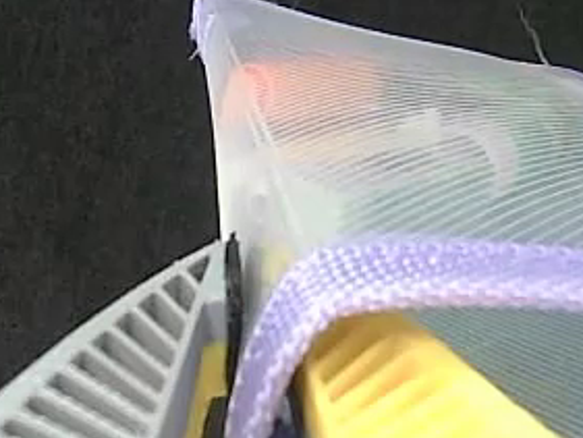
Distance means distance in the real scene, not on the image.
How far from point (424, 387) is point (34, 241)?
18.4cm

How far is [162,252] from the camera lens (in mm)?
267

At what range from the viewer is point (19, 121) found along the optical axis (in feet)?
0.867

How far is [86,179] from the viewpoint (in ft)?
0.871

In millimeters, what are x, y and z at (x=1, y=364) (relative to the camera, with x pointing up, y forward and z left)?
(-38, 265, 78)

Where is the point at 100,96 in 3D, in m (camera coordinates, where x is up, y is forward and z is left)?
(0.034, 0.265, 0.053)

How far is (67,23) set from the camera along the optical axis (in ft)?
0.868

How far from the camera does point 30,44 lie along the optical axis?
0.264 m

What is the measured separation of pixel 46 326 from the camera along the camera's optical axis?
265 millimetres

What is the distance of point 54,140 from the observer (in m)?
0.265

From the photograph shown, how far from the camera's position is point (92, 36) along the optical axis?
0.265 metres

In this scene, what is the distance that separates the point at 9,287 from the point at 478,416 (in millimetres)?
194

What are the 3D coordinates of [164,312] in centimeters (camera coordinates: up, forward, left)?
(-1.1, 12.0, 1.6)

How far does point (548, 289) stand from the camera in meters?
0.112
